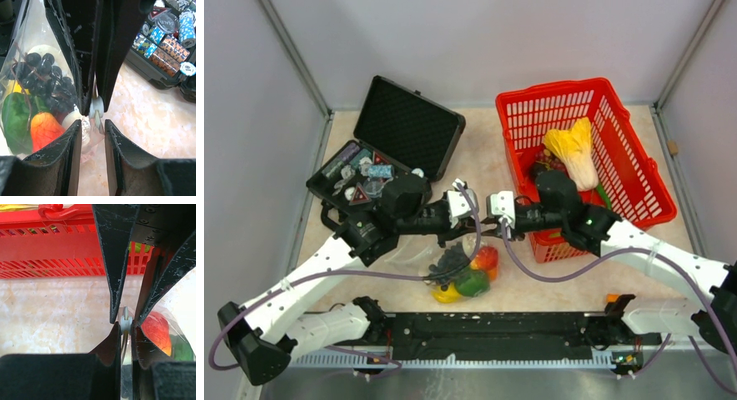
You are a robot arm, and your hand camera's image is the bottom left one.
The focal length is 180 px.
* **sensor-to-red fruit at 156,328 distance (metres):** 0.244
* **the zipper at 125,321 range from camera (metres):** 0.134
* **the surface at 170,331 to the surface at 41,368 depth separation (metres):** 0.217
* **true distance the red fruit at 156,328 to the zipper at 125,321 (metres):** 0.129
* **depth diff the surface at 97,270 - the surface at 163,277 (metres):** 0.261
